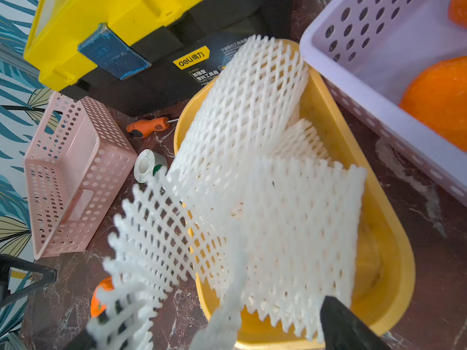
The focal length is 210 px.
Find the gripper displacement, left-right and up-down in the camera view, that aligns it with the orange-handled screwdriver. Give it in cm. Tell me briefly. 15.1 cm left and 0.4 cm up, then it's aligned.
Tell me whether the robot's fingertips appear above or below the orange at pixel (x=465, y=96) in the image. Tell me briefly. In the image, the robot's fingertips are below the orange at pixel (x=465, y=96).
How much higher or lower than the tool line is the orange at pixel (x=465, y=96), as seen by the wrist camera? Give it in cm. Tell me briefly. Offset is 7.5 cm up.
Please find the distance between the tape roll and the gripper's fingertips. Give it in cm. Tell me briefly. That's about 29.0 cm.
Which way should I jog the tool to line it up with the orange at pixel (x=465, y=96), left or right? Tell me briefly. Looks like right.
